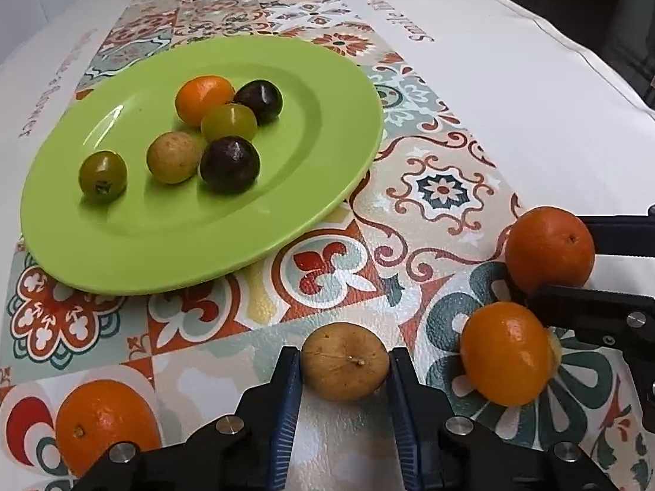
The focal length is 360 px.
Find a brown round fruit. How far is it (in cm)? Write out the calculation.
Location: (344, 364)
Opposite edges: (301, 362), (389, 362)
Apparent size = 389 - 301 = 88 px
True size ≈ 2.8 cm
Depth = focal length * true size / apparent size = 360 * 2.8 / 88 = 11.5 cm
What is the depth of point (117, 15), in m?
0.377
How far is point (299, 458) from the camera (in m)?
0.114
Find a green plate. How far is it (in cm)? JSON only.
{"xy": [288, 217], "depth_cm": 14.3}
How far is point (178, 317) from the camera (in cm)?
13.9
